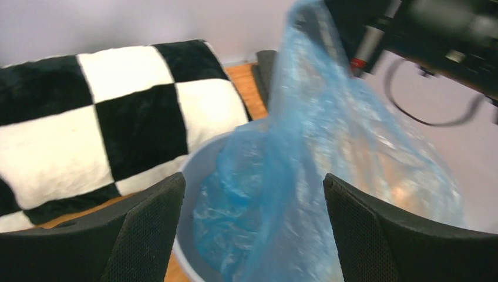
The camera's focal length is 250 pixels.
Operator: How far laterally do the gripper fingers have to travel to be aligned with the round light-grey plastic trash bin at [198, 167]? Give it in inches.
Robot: left by 3.2
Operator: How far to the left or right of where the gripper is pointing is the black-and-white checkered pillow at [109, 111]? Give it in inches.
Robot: left by 10.1
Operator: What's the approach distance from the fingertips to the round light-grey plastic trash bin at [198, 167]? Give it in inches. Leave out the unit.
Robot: 5.0
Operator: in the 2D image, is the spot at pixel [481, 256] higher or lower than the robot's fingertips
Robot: lower
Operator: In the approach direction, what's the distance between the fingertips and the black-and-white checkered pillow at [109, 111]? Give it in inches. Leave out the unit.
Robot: 9.5
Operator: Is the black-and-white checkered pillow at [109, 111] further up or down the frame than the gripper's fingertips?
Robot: up
